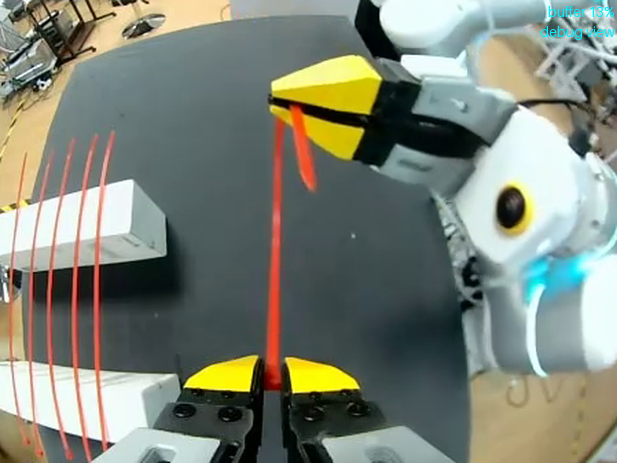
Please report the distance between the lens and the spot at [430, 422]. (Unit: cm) 31.9 cm
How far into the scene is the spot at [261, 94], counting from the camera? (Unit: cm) 45.2 cm
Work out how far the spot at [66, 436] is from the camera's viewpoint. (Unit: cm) 24.2 cm
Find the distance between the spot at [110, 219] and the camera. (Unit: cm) 25.1 cm
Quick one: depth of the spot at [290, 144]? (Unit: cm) 42.4 cm
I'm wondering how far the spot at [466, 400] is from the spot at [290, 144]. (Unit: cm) 47.0 cm
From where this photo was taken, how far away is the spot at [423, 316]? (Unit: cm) 36.6 cm
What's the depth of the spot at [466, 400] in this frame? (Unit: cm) 33.3 cm
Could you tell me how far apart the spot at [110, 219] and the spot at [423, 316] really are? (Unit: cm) 40.2 cm
